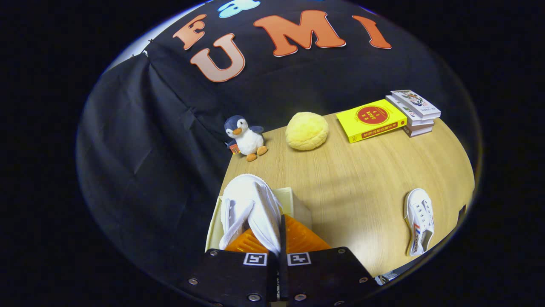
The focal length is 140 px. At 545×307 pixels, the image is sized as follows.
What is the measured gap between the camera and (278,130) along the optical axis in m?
0.682

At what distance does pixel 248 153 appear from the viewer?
1.967ft

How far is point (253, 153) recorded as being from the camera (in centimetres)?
60.3

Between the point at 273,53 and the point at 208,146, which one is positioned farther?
the point at 208,146

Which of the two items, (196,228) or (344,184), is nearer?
(344,184)

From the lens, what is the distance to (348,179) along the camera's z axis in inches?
14.80

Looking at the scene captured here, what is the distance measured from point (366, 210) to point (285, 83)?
670 millimetres

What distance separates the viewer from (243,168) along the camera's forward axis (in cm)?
60.4

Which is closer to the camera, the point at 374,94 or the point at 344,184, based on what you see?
the point at 344,184

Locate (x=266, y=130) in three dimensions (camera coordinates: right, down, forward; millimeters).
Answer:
(-65, -202, 839)

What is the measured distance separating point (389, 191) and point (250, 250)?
1.296ft

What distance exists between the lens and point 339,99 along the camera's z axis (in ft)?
1.955

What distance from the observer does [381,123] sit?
0.383 meters

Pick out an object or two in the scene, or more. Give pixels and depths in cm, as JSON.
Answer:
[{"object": "white shoe", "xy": [251, 211], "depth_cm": 11.7}, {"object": "yellow round cushion", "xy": [306, 131], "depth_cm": 45.1}, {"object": "wooden table", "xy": [361, 183], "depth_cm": 34.7}, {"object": "storage box", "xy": [294, 204], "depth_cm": 22.3}, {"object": "penguin plush", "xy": [245, 137], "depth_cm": 55.7}, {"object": "yellow book", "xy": [371, 119], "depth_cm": 42.0}]

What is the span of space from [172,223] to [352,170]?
2.981ft

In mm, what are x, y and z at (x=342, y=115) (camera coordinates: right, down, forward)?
(275, -209, 520)

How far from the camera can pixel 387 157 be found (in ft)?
1.148

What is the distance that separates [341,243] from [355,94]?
0.713 metres
